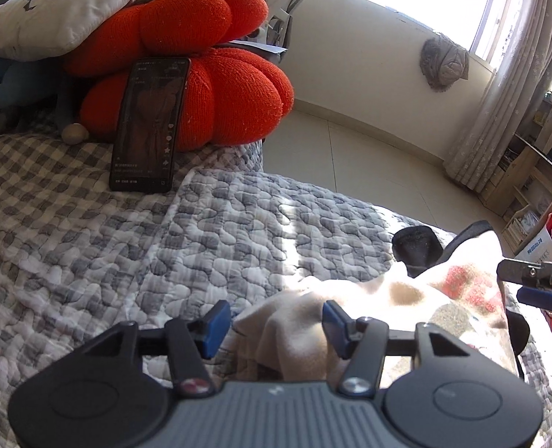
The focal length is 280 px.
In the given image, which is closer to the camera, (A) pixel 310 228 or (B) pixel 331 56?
(A) pixel 310 228

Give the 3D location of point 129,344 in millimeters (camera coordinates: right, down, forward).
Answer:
(-46, 37, 72)

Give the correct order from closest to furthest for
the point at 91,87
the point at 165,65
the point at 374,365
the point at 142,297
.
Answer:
the point at 374,365, the point at 142,297, the point at 165,65, the point at 91,87

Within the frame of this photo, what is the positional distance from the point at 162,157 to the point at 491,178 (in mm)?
2425

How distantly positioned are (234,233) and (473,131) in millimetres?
2184

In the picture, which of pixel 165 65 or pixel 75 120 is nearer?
pixel 165 65

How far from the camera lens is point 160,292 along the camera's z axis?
183mm

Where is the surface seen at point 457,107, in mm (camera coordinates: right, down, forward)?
(1449, -963, 1706)

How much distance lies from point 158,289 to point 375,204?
46.05 inches

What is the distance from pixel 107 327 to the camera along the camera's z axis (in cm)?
15.6

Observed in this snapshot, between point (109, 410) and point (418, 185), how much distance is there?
1820 mm

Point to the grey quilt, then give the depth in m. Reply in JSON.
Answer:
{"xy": [205, 239], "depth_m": 0.232}

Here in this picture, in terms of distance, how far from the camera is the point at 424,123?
1862mm

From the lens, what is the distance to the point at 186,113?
0.935 feet

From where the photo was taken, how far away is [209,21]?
0.27 m

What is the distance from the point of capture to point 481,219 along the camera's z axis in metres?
1.56

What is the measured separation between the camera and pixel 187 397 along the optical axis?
53 mm

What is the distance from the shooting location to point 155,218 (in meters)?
0.25

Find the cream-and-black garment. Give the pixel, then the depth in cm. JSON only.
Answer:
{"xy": [384, 297], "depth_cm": 15.4}
